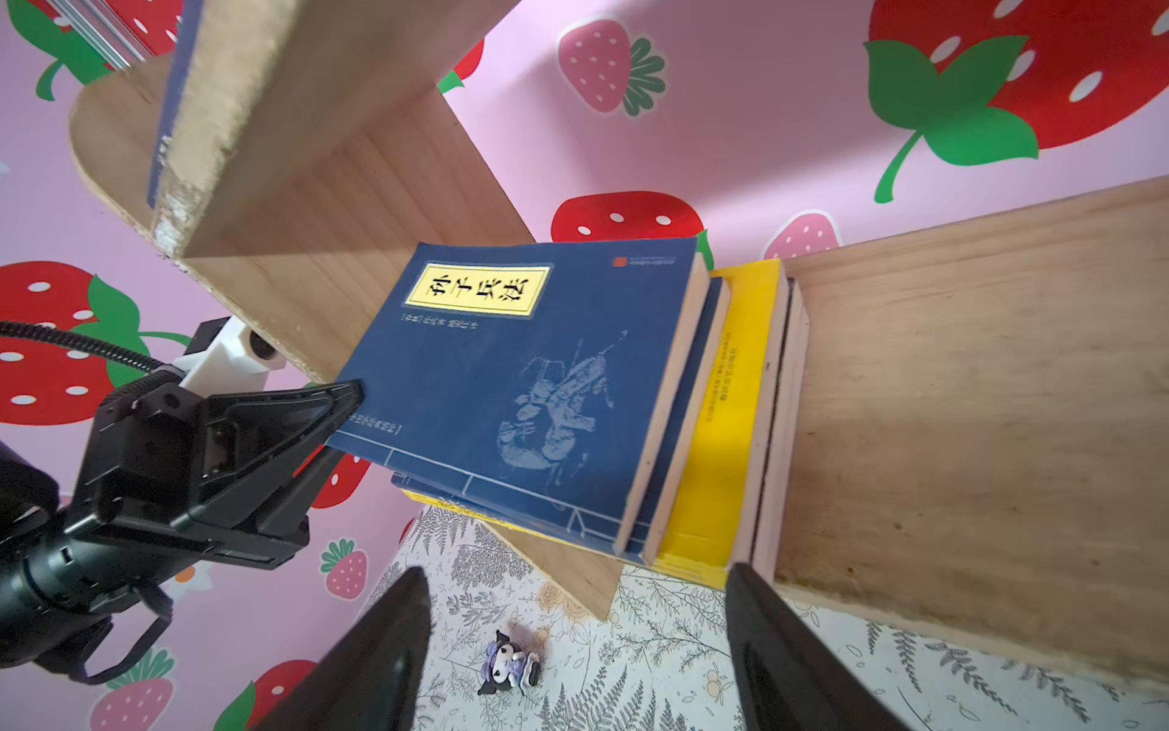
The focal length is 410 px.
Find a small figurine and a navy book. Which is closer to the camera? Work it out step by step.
Small figurine: at (509, 671), depth ~ 39.0 cm
Navy book: at (517, 361), depth ~ 19.3 cm
Compare the depths: 19.3 < 39.0
Closer: navy book
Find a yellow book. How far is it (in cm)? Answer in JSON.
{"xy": [728, 450], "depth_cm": 15.1}
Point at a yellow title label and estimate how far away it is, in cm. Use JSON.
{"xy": [497, 290], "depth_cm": 22.6}
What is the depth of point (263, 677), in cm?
56.5
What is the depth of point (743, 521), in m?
0.135
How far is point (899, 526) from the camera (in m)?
0.145
